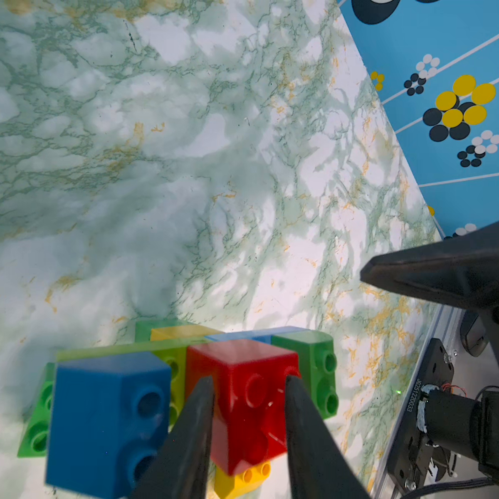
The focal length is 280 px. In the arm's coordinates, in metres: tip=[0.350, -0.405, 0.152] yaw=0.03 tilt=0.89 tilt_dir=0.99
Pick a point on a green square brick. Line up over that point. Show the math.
Green square brick: pixel (176, 356)
Where the gripper would land: (242, 392)
Error right in the image ≈ -0.013 m
Error up in the image ≈ 0.008 m
Image right, in the arm's axes = (cos(yaw), sin(yaw)) = (cos(0.03), sin(0.03)) = (1.000, 0.030)
Image up, in the arm's axes = (-sin(yaw), cos(yaw)) = (-0.030, 1.000)
Move = error right × image right + error up × image up = -0.013 × (1.000, 0.030) + 0.008 × (-0.030, 1.000) = (-0.013, 0.008) m
Goal = tip + move = (0.350, -0.405) + (-0.013, 0.008) = (0.337, -0.397) m
Length of the move = √((-0.013)² + 0.008²) = 0.015 m
Already lined up (within 0.02 m)? 0.015 < 0.02, so yes
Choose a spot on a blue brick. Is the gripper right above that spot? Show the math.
Blue brick: pixel (109, 418)
Where the gripper would land: (242, 392)
Error right in the image ≈ -0.040 m
Error up in the image ≈ -0.002 m
Image right, in the arm's axes = (cos(yaw), sin(yaw)) = (cos(0.03), sin(0.03)) = (1.000, 0.030)
Image up, in the arm's axes = (-sin(yaw), cos(yaw)) = (-0.030, 1.000)
Move = error right × image right + error up × image up = -0.040 × (1.000, 0.030) + (-0.002) × (-0.030, 1.000) = (-0.040, -0.003) m
Goal = tip + move = (0.350, -0.405) + (-0.040, -0.003) = (0.310, -0.408) m
Length of the move = √((-0.040)² + (-0.003)²) = 0.040 m
Lined up (within 0.02 m)? 0.040 ≥ 0.02, so no
